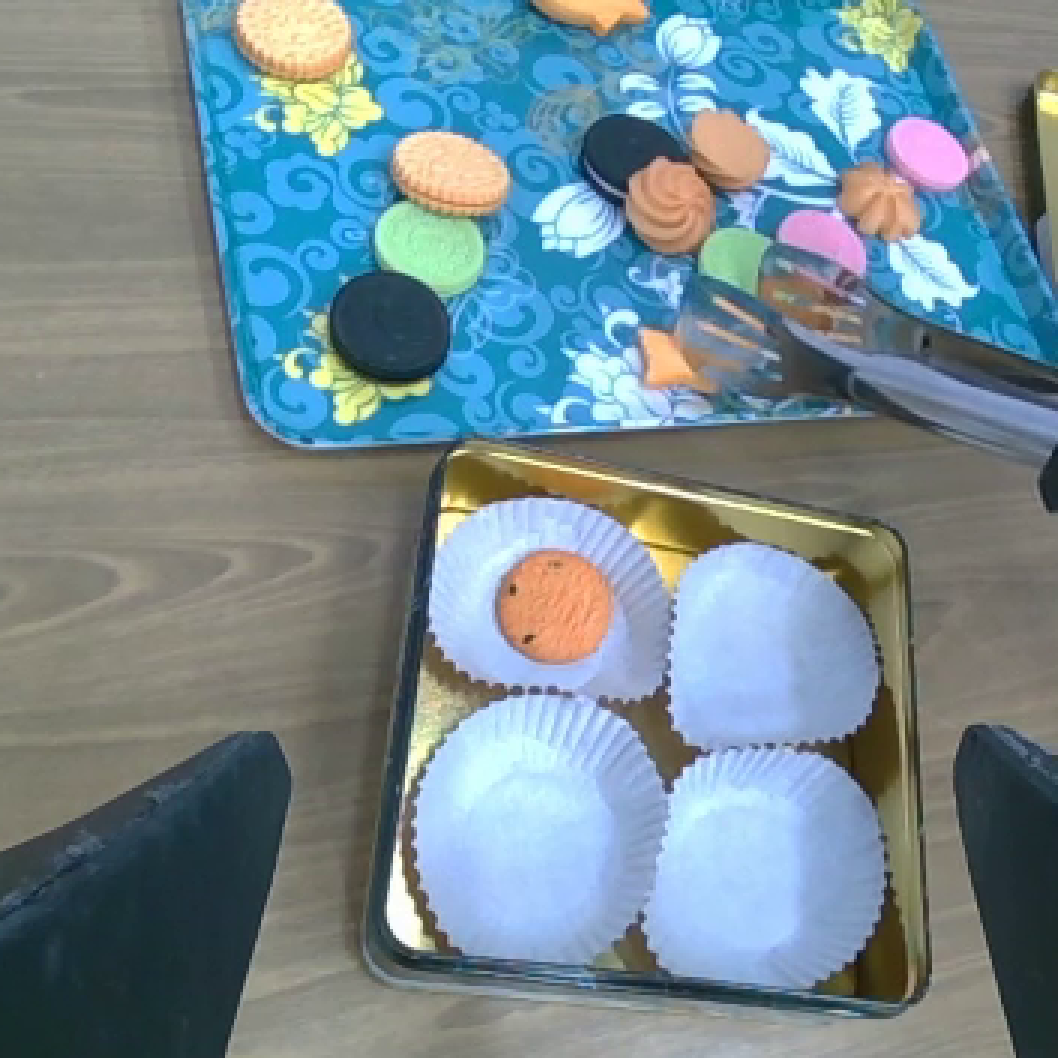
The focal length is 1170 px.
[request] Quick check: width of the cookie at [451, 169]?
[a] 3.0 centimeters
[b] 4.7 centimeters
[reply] [b] 4.7 centimeters
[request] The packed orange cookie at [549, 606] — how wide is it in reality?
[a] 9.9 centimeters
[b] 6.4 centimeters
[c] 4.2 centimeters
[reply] [c] 4.2 centimeters
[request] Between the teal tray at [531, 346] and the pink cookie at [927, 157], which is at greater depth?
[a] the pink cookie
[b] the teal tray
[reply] [a] the pink cookie
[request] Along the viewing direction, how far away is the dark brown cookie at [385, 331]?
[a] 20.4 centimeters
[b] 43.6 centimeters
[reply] [b] 43.6 centimeters
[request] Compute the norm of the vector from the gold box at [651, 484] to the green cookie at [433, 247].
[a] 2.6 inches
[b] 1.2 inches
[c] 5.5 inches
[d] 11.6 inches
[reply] [c] 5.5 inches
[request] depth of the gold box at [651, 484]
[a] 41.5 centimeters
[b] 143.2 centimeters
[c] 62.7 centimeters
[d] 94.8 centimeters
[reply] [a] 41.5 centimeters
